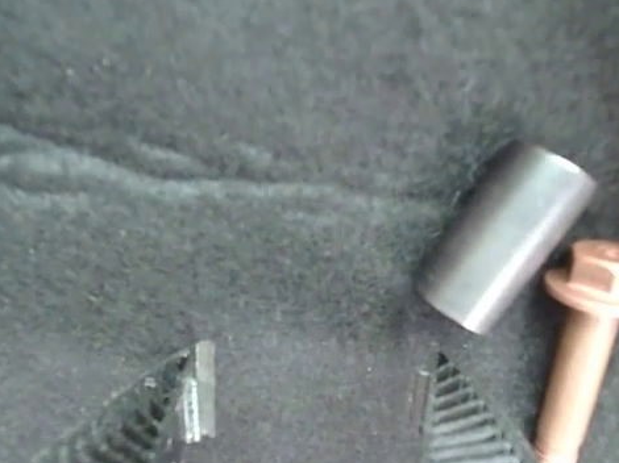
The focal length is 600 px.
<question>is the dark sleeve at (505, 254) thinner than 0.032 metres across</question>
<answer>yes</answer>
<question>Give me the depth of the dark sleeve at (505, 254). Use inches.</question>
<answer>The depth is 4.7 inches.</answer>
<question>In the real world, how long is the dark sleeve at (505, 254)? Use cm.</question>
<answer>I make the dark sleeve at (505, 254) about 3.8 centimetres.</answer>
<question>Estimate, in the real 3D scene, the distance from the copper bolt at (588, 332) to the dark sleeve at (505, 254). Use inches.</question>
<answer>About 1.2 inches, straight-line.</answer>
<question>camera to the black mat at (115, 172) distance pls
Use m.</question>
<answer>Around 0.127 metres.</answer>
